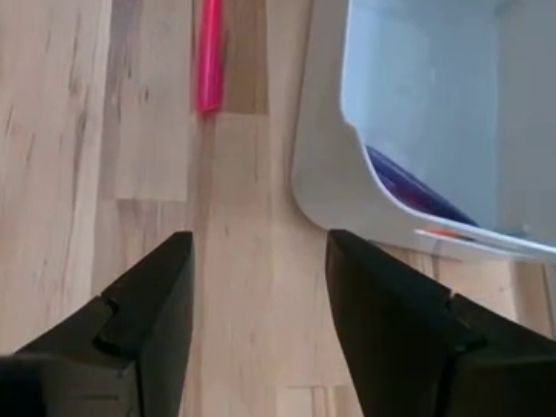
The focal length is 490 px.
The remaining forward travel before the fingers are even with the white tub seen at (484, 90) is 0.20 metres.
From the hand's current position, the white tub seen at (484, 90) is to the right.
